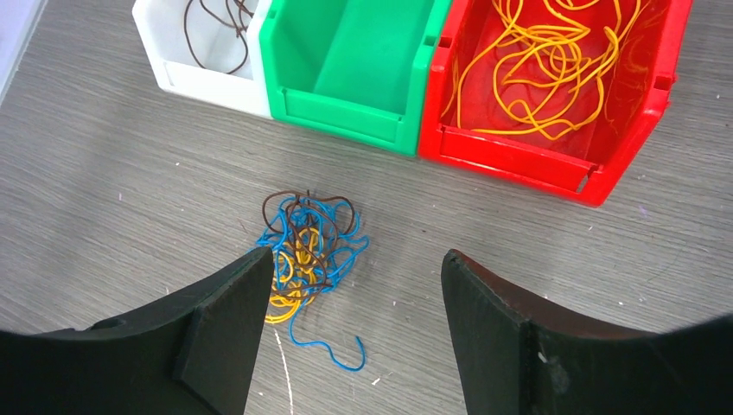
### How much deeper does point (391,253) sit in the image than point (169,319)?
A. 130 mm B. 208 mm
B.

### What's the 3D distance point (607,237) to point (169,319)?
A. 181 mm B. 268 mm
B.

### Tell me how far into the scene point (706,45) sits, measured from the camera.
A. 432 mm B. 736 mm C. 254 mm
C.

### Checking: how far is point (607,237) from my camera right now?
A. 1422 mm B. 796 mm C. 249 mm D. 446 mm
C.

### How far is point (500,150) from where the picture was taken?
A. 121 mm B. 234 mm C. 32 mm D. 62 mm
B.

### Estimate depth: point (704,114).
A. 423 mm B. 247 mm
B.

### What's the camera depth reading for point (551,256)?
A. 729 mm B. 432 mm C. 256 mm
C.

